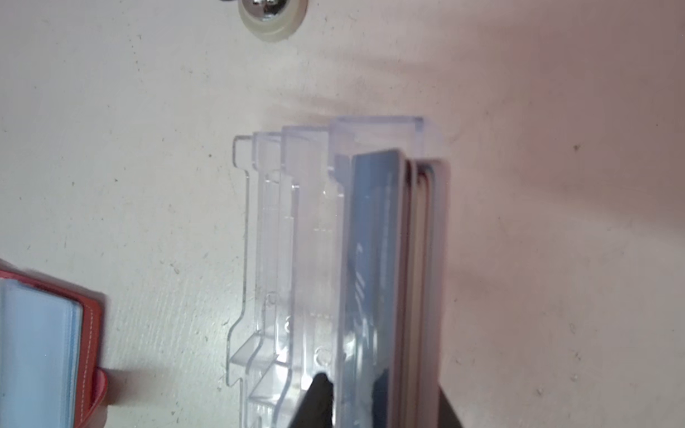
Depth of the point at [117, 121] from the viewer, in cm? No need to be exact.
Around 24cm.
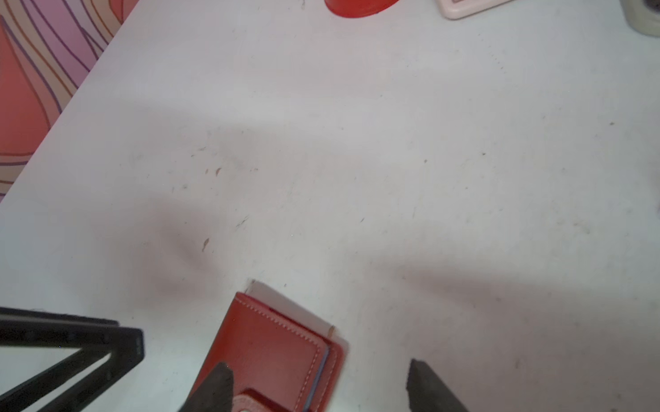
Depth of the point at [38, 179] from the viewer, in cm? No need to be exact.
Around 34cm.
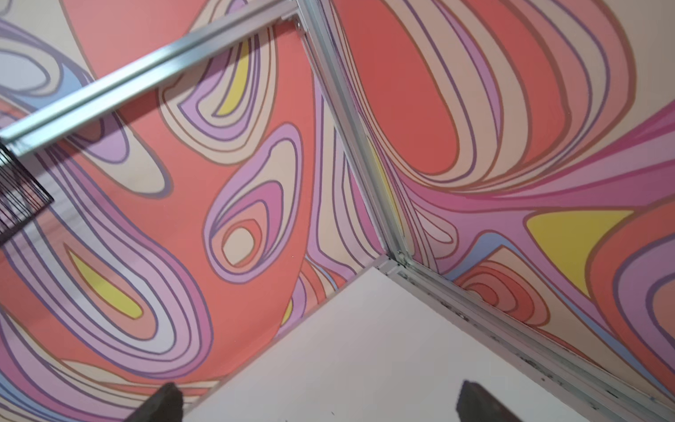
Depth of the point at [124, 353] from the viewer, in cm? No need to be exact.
Around 46cm.
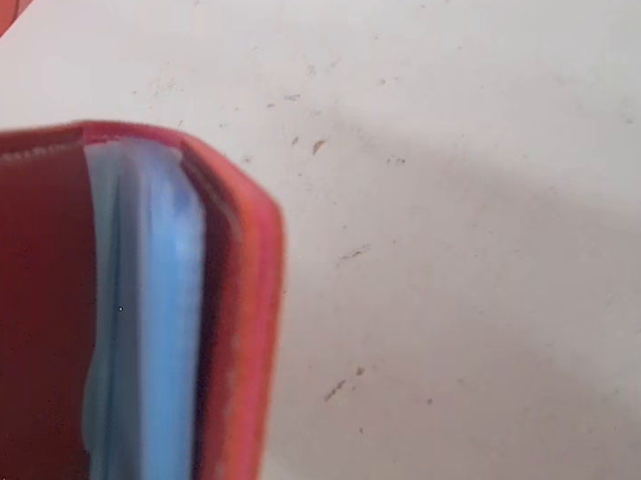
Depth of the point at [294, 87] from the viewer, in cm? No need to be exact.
Around 31cm.
